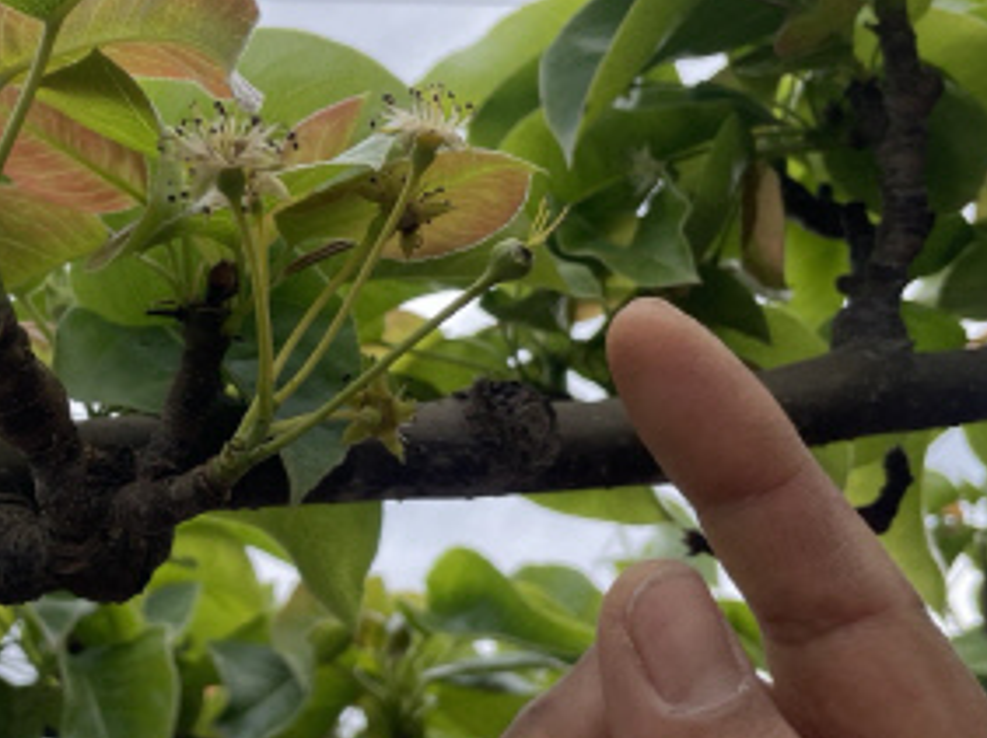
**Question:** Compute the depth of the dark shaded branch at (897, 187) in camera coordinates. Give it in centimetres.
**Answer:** about 56.9 centimetres

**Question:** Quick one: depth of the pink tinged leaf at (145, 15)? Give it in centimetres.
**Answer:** about 42.9 centimetres

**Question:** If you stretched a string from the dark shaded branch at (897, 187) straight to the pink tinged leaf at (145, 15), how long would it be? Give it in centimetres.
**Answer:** about 21.7 centimetres

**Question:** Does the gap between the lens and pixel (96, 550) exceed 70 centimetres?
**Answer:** nope

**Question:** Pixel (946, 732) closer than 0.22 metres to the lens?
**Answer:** nope

